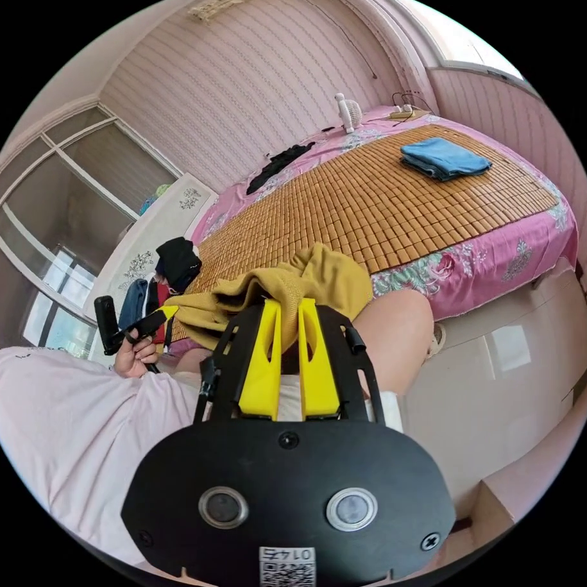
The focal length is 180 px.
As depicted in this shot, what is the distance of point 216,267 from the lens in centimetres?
82.8

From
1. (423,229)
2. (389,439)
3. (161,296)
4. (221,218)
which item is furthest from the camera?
(221,218)

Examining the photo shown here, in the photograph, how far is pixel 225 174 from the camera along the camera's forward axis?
175.9 centimetres

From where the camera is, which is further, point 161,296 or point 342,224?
point 161,296

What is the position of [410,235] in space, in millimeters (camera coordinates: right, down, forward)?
(272, -135, 353)

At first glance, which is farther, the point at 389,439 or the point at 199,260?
the point at 199,260

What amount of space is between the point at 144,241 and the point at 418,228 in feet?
5.435

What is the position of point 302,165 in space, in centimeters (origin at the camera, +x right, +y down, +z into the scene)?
(6.0, -80.5, 97.0)

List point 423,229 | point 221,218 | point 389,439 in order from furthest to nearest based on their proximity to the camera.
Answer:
point 221,218 → point 423,229 → point 389,439

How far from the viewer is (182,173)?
1.649 m

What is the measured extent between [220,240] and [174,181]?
1.546 meters

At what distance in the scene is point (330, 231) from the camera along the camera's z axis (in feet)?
1.658

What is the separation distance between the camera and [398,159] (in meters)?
0.516

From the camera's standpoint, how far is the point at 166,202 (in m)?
1.341

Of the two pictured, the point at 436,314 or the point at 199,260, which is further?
the point at 199,260

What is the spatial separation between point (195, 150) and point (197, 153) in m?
0.047

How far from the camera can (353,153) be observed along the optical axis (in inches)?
28.29

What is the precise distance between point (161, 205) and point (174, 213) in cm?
14.6

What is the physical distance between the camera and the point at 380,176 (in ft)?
1.700

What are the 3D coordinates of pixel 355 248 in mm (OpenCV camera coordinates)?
(153, -112, 423)

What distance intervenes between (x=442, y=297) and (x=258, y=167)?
7.008 feet

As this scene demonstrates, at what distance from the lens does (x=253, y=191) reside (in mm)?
1183

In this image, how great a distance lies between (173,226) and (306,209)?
1357 millimetres
